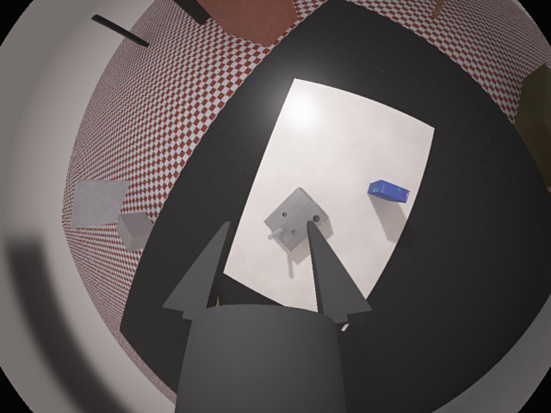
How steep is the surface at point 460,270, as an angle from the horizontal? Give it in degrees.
0 deg
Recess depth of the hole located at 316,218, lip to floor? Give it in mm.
13 mm
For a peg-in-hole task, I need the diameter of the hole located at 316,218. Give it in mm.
11 mm
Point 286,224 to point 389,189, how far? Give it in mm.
166 mm
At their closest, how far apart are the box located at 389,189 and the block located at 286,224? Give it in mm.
77 mm
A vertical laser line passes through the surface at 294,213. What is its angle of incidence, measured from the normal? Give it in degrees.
0 deg
